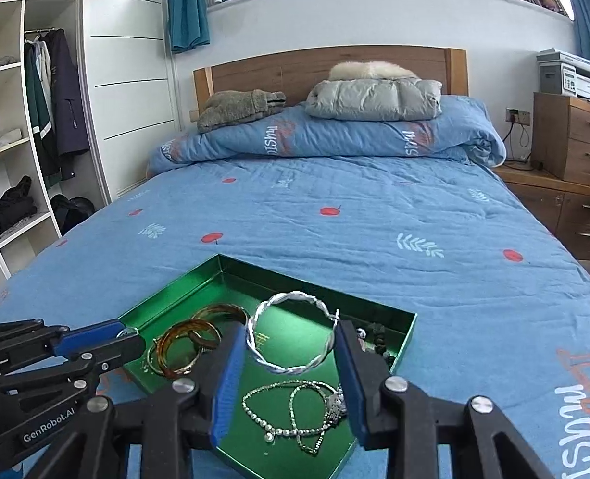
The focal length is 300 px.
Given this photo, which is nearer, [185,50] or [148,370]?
[148,370]

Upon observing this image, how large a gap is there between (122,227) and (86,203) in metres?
0.993

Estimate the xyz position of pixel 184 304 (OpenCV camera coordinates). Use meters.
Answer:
(-0.153, 0.089, 0.381)

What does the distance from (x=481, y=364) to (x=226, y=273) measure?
368 millimetres

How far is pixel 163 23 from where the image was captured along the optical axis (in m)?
1.439

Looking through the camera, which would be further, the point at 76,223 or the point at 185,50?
the point at 185,50

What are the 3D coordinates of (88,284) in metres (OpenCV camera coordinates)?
(-0.386, 0.080, 0.450)

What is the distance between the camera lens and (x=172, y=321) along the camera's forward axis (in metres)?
0.350

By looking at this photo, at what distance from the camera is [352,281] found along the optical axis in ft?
1.348

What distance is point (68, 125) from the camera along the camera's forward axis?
101.8 cm

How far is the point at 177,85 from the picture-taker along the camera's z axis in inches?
65.88

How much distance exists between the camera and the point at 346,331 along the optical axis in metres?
0.110

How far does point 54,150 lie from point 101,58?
542mm

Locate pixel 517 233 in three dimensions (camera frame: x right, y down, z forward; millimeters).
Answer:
(466, -17, 490)

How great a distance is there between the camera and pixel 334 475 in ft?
0.521

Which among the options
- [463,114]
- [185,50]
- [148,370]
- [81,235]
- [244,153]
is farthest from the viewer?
[185,50]

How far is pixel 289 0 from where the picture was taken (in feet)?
4.166

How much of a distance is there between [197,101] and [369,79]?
1.110 m

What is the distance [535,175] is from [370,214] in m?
1.114

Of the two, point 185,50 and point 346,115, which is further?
point 185,50

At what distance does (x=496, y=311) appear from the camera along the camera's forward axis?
1.015 feet

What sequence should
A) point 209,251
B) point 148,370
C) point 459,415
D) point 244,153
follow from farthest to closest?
point 244,153 → point 209,251 → point 148,370 → point 459,415

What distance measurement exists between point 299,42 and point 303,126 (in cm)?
70.4
